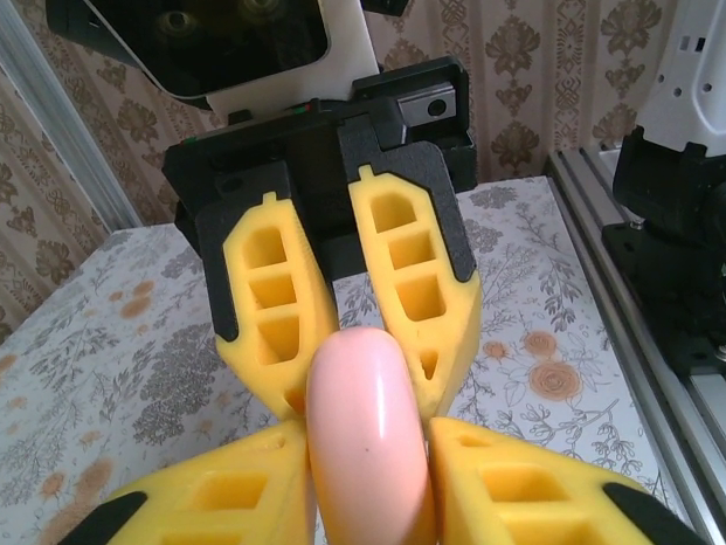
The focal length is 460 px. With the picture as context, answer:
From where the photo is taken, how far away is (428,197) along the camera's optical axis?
0.375 feet

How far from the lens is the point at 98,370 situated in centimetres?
50.0

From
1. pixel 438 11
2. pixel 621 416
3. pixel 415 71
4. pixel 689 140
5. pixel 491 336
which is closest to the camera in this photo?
pixel 415 71

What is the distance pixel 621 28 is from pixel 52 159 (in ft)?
2.718

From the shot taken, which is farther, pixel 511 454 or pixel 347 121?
pixel 347 121

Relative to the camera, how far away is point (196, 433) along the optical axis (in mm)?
402

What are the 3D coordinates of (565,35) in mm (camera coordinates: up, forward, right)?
(297, 565, 254)

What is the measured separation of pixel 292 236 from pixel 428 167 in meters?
0.039

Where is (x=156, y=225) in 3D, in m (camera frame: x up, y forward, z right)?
(0.087, 0.834, -0.379)

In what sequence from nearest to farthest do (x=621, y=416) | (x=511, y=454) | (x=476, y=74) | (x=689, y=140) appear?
(x=511, y=454) → (x=689, y=140) → (x=621, y=416) → (x=476, y=74)

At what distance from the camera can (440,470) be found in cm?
7.8

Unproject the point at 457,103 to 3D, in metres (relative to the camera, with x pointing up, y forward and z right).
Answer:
(0.052, 0.140, 0.029)

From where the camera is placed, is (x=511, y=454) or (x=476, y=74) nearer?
(x=511, y=454)

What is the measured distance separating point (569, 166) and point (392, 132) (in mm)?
583

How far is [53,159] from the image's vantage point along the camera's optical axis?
0.709m

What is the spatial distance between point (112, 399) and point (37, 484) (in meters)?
0.090

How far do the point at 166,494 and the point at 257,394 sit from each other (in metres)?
0.041

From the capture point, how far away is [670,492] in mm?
283

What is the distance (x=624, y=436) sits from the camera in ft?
1.038

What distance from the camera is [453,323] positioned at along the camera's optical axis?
0.105 metres

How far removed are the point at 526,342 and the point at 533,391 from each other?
0.053m

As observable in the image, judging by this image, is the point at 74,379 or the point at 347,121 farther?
the point at 74,379

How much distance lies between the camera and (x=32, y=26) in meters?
0.638
